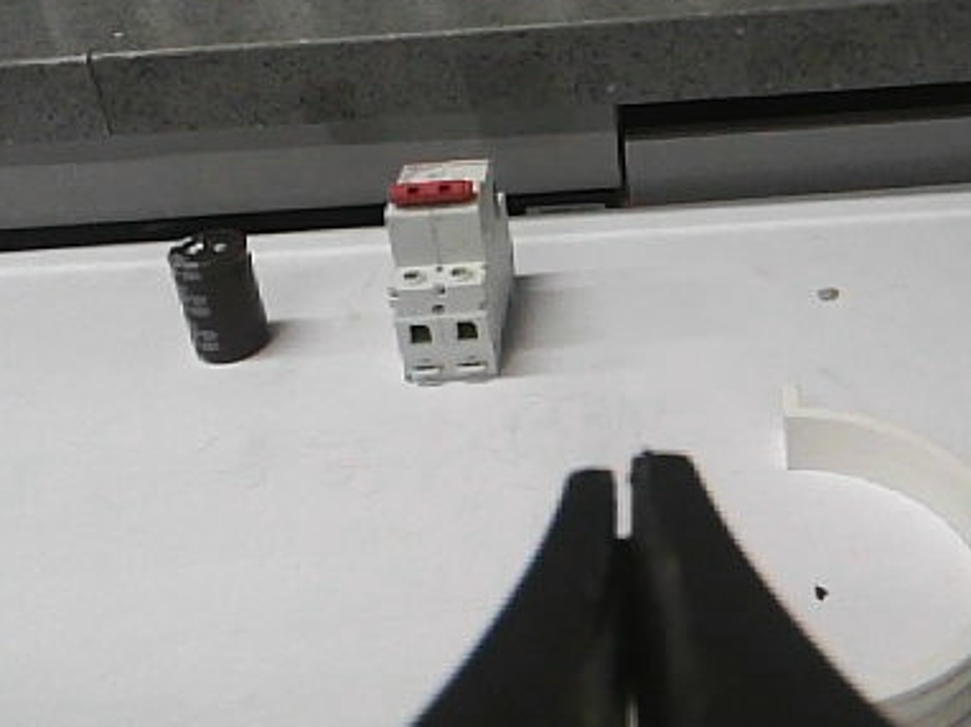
Prompt: In a horizontally flipped copy of this photo, which side of the breaker would the cylinder near [214, 283] be on: right or left?
Response: Right.

Prompt: When laying out callouts, which side of the breaker, right or left, is nearer the gripper?
Response: Right.

Prompt: To slide the cylinder near [214, 283] to the nearest side edge of the photo, which way should it move, right or left?
Response: Left.

